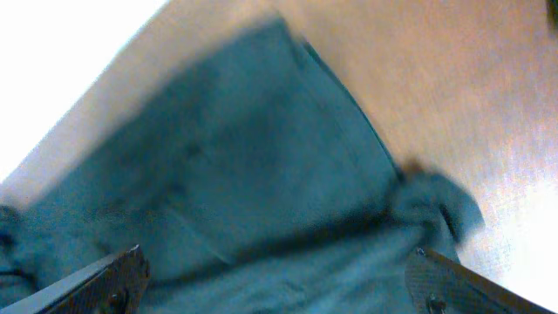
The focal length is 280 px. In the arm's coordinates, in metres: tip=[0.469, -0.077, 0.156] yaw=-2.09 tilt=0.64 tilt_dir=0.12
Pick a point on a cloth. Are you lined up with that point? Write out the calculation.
Cloth: at (247, 180)
Spot straight below the gripper: (354, 210)
Gap right in the picture ~ -0.103 m
Gap up in the picture ~ 0.024 m
Picture right, in the arm's axes = (cos(yaw), sin(yaw)) = (cos(-2.09), sin(-2.09)) = (-0.496, -0.868)
Picture up, in the arm's axes = (-sin(yaw), cos(yaw)) = (0.868, -0.496)
Move = gap right * picture right + gap up * picture up = -0.103 * (-0.496, -0.868) + 0.024 * (0.868, -0.496) = (0.072, 0.077) m
Goal = tip + move = (0.469, -0.077) + (0.072, 0.077) = (0.541, 0.000) m
Distance to move = sqrt(0.072**2 + 0.077**2) = 0.105 m
Lined up (within 0.02 m)? 0.105 >= 0.02, so no
